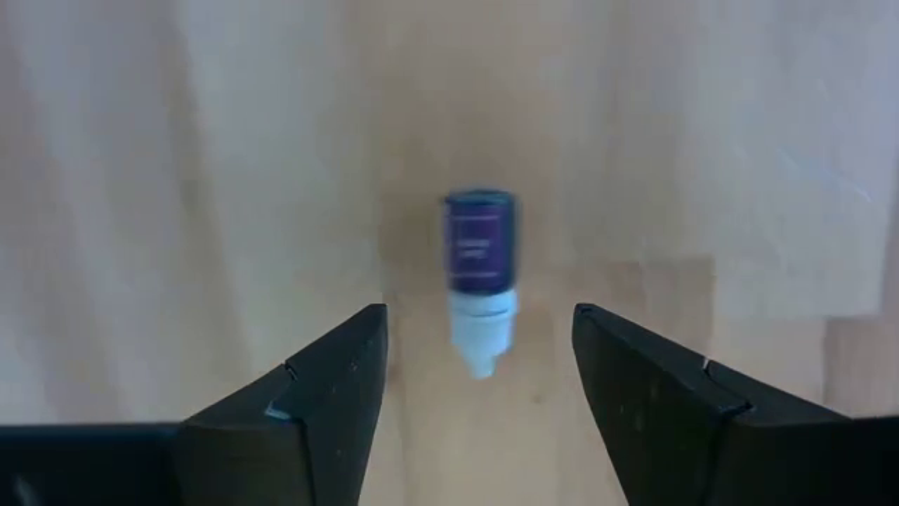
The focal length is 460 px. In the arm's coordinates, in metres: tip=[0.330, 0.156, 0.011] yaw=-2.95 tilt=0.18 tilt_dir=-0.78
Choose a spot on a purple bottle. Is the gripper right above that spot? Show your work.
Purple bottle: pixel (481, 267)
Where the gripper would land: (491, 326)
Offset right in the image: about -0.002 m
Offset up in the image: about 0.015 m
Image right, in the arm's axes = (cos(yaw), sin(yaw)) = (cos(-2.95), sin(-2.95)) = (-0.982, -0.190)
Image up, in the arm's axes = (-sin(yaw), cos(yaw)) = (0.190, -0.982)
Move = offset right * image right + offset up * image up = -0.002 * (-0.982, -0.190) + 0.015 * (0.190, -0.982) = (0.005, -0.014) m
Target = tip + move = (0.330, 0.156) + (0.005, -0.014) = (0.335, 0.142) m
Distance to move = sqrt(0.005^2 + (-0.014)^2) = 0.015 m
Lined up (within 0.02 m)? 0.015 < 0.02, so yes
